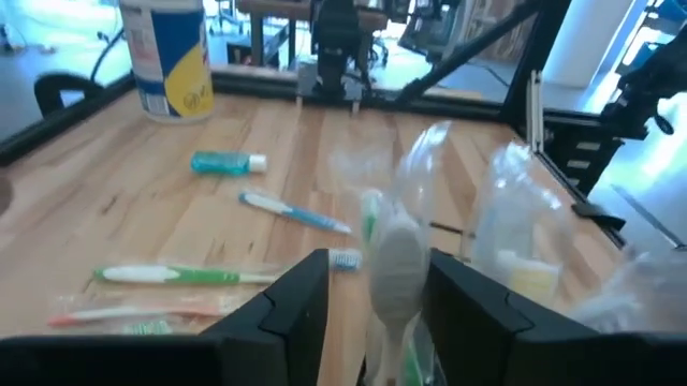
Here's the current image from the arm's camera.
**Question:** If the image is split into two equal columns numbered 0 and 1 from the left, which holds the small teal bottle at [210, 162], column 0 or column 1?
**Answer:** Column 0.

**Question:** To spot the small teal bottle at [210, 162] near the beginning of an edge-to-edge sweep of the photo, should the sweep begin at the left or right edge?
**Answer:** Left.

